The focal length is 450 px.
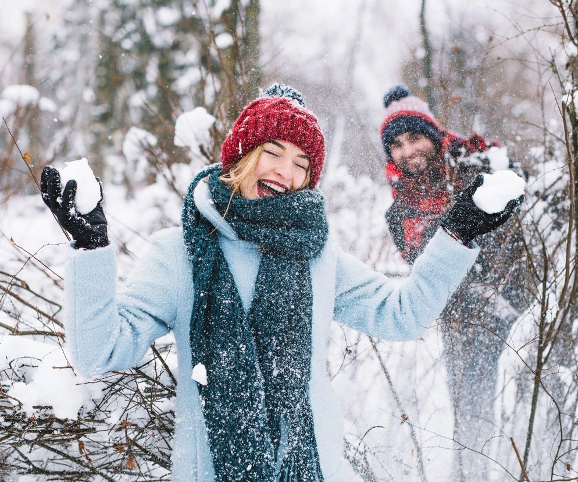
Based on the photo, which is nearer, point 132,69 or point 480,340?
point 480,340

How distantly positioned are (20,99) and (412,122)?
3.90 m

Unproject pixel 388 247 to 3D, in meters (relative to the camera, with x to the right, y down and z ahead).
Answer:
(0.62, 0.04, 2.82)

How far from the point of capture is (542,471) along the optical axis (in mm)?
2574

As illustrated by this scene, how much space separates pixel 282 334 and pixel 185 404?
14.4 inches

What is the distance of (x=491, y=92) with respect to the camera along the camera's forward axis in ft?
8.87

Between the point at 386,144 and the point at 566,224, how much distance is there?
1071 mm

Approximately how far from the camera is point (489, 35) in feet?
9.02

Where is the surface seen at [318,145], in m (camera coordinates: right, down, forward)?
(0.11, -0.35, 1.63)

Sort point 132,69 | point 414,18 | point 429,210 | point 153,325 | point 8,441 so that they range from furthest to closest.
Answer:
point 132,69 > point 414,18 > point 429,210 > point 8,441 > point 153,325

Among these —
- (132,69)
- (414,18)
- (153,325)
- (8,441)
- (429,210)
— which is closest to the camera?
(153,325)

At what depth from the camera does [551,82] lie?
2.60 m

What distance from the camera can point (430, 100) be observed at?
2758 millimetres

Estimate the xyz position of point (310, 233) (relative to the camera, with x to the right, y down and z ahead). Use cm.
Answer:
(7, -3, 145)

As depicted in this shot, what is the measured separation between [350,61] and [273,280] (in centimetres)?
245

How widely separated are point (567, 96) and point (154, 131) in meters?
4.41

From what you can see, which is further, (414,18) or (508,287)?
(414,18)

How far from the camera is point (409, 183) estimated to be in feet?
8.20

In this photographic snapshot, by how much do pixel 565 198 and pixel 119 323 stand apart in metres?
2.35

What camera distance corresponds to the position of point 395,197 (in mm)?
2623

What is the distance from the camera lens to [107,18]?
31.7ft

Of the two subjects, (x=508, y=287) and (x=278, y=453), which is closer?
(x=278, y=453)

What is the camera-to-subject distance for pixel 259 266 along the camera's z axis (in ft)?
4.71
